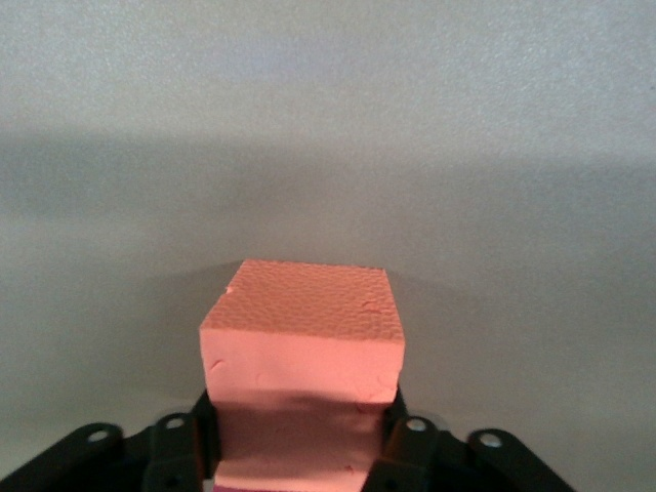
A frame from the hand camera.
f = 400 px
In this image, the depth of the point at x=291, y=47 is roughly 14 centimeters.
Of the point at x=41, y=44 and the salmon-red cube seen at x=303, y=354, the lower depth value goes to the salmon-red cube seen at x=303, y=354.
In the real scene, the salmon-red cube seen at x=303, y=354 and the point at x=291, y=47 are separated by 10 centimeters, point to point.
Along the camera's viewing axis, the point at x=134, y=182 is 16 centimeters out.
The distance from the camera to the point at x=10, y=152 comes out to 15 centimeters.
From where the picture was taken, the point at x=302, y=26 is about 14 centimeters away.
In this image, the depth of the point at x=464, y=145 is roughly 15 centimeters.
